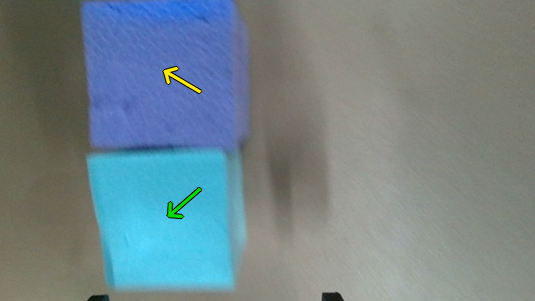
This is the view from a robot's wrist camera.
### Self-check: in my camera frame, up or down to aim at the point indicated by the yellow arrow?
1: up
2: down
1

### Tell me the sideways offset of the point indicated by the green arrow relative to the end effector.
2.0 centimeters left

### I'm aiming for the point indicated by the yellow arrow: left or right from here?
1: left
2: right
1

